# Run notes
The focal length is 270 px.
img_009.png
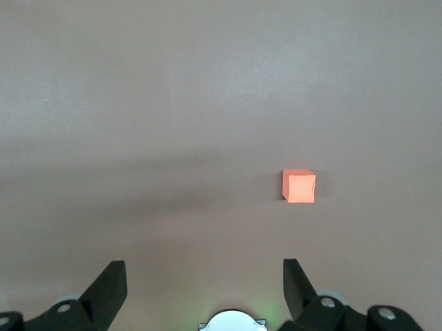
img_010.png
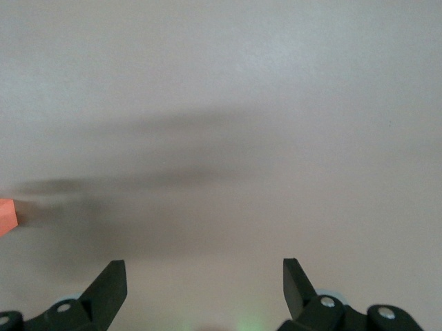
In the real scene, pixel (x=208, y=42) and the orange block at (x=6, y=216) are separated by 21.5 inches, point to point.
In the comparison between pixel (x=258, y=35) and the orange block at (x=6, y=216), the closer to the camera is pixel (x=258, y=35).
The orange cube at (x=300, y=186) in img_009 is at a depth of 23.3 inches.
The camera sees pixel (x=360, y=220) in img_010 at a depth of 21.9 inches.
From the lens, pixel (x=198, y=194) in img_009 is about 26.3 inches away.
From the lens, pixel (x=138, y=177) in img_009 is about 26.1 inches away.
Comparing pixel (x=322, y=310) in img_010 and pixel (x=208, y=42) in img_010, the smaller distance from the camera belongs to pixel (x=322, y=310) in img_010.
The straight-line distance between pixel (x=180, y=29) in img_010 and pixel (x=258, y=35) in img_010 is 5.4 inches.
